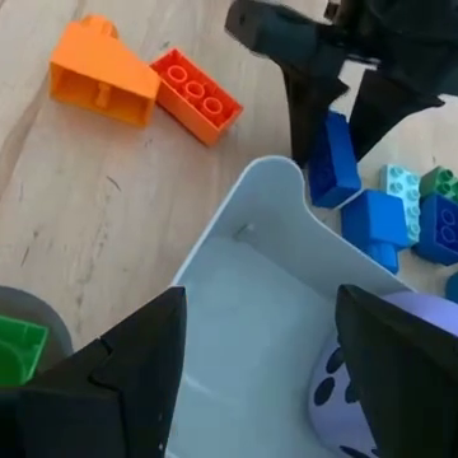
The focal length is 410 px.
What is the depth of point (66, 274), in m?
0.221
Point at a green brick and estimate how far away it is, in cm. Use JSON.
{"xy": [440, 182], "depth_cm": 33.5}
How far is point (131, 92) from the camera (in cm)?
24.5
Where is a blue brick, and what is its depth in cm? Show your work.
Position in the image: (336, 185)
Edges: (308, 163), (353, 156)
Apparent span = √((353 - 308)² + (163 - 156)²) = 46 px
True span ≈ 3.3 cm
Depth = focal length × true span / apparent span = 410 × 3.3 / 46 = 29.4 cm
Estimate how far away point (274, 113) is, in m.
0.324
